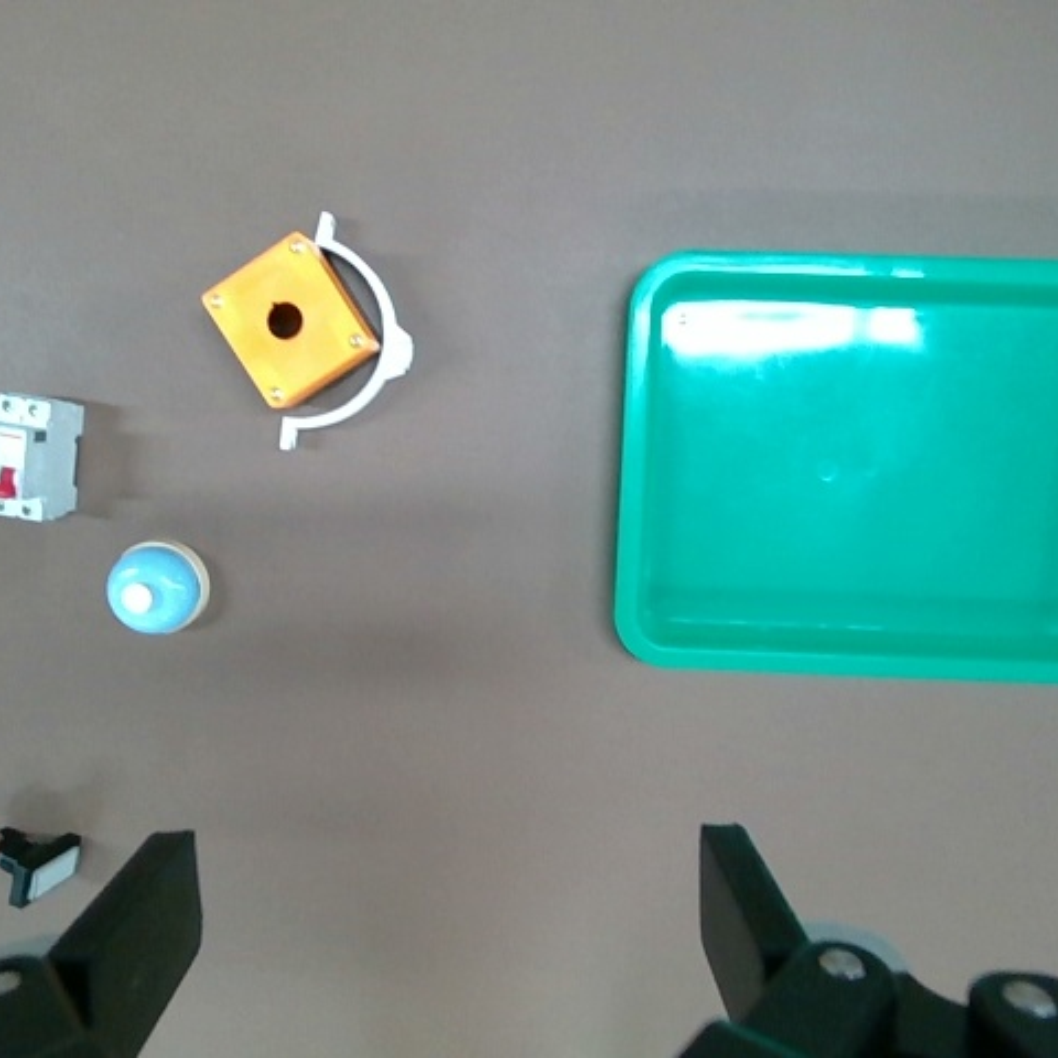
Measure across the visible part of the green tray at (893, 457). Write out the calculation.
Real size ≈ 26.0 cm
Opposite edges: (890, 676), (905, 259)
Apparent size = √((905 − 890)² + (676 − 259)²) = 417 px
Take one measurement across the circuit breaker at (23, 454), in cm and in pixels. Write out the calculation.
Real size ≈ 7.8 cm
Opposite edges: (16, 516), (31, 396)
Apparent size = √((31 − 16)² + (516 − 396)²) = 121 px
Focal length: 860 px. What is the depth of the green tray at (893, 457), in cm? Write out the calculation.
Depth = focal length × real size / apparent size = 860 × 26.0 / 417 = 53.6 cm
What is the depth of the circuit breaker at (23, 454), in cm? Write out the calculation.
Depth = focal length × real size / apparent size = 860 × 7.8 / 121 = 55.4 cm
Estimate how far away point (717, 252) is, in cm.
52.0
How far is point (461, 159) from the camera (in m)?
0.539
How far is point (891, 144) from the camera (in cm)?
52.4
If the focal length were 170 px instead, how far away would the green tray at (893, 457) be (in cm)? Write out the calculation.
Depth = focal length × real size / apparent size = 170 × 26.0 / 417 = 10.6 cm
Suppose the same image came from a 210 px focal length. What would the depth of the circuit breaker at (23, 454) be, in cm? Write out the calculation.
Depth = focal length × real size / apparent size = 210 × 7.8 / 121 = 13.5 cm
